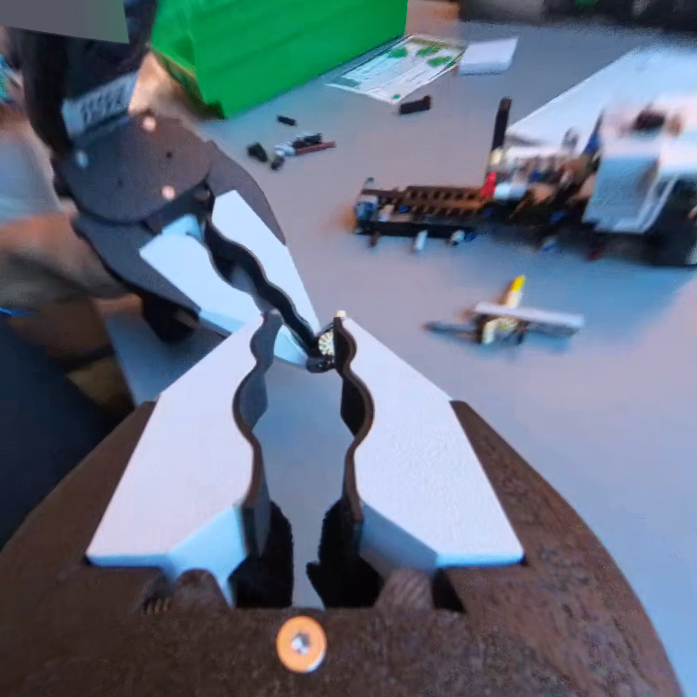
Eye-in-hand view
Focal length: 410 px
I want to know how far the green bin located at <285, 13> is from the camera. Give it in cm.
Depth: 44.9 centimetres.
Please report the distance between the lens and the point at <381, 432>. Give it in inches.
Close to 3.4 inches.
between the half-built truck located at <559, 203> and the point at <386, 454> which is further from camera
Farther: the half-built truck located at <559, 203>
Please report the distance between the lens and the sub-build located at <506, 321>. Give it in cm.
Roughly 23.6 centimetres from the viewpoint.
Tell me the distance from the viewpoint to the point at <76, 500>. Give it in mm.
Looks like 66 millimetres.
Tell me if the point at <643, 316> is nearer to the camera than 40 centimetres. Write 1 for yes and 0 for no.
1
